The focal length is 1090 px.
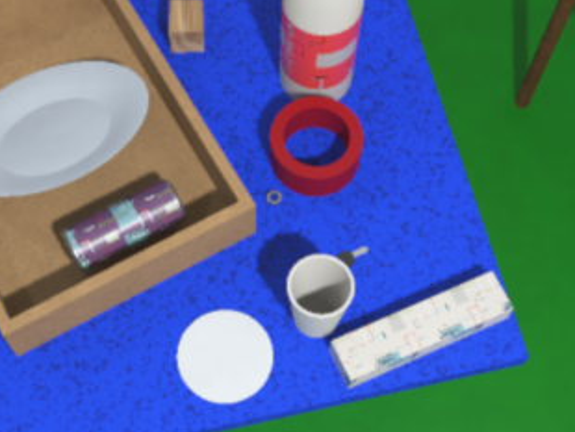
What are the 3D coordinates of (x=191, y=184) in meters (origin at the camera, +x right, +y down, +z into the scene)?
(-0.111, -0.037, 1.267)

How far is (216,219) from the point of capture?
3.846ft

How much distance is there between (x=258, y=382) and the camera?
1175mm

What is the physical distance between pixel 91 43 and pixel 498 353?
610 mm

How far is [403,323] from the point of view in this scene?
3.846 ft

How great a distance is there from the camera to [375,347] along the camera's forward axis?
1.161m

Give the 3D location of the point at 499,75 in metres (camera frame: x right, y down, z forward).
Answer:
(0.420, -0.279, 2.191)

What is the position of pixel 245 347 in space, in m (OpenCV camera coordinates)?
(-0.045, 0.143, 1.190)

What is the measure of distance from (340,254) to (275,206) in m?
0.095

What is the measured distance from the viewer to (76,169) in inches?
46.17

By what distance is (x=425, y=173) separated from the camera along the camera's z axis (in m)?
1.284

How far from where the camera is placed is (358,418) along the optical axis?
1.908 metres

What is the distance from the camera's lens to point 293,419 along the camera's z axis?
6.242ft

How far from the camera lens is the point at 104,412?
45.70 inches

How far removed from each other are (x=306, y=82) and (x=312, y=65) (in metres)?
0.039
